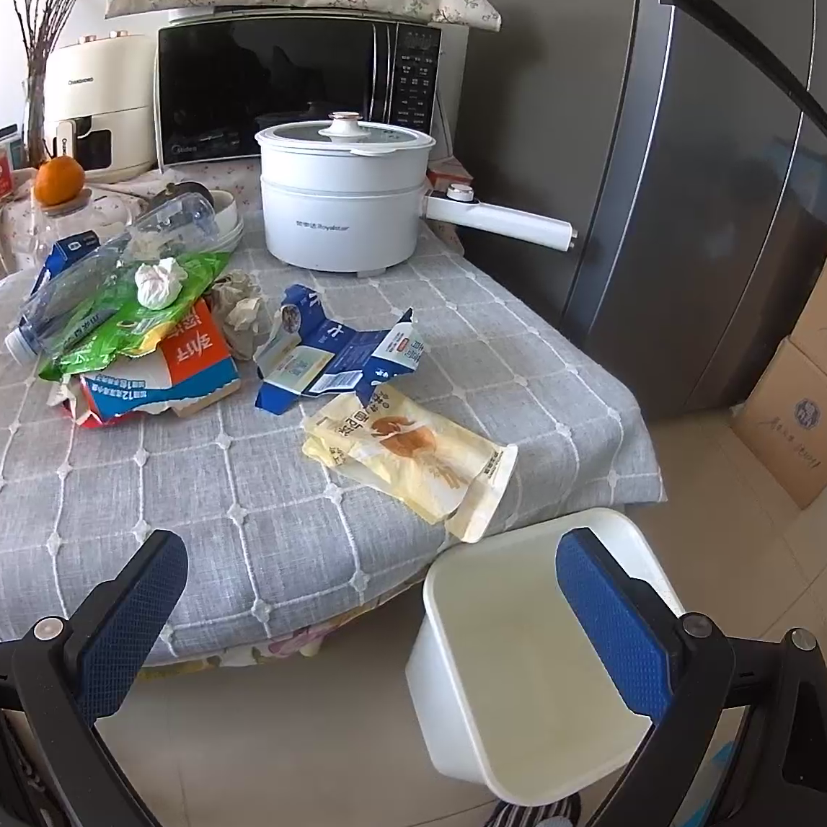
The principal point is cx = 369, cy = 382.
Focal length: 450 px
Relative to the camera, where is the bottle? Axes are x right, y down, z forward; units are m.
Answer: -0.239, -0.107, 0.322
